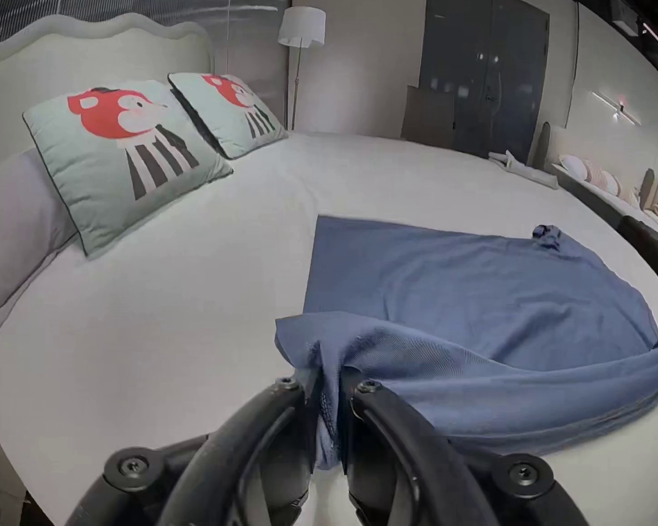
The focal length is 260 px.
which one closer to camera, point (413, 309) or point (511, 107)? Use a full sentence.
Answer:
Looking at point (413, 309) and point (511, 107), what sits nearer the lens is point (413, 309).
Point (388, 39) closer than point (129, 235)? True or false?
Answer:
false
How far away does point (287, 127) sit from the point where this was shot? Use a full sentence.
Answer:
Point (287, 127) appears at a camera distance of 2.45 metres.
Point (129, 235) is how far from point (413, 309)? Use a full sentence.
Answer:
Point (129, 235) lies at a distance from point (413, 309) of about 0.47 metres.
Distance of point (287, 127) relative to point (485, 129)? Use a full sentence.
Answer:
Point (485, 129) and point (287, 127) sit about 2.18 metres from each other.
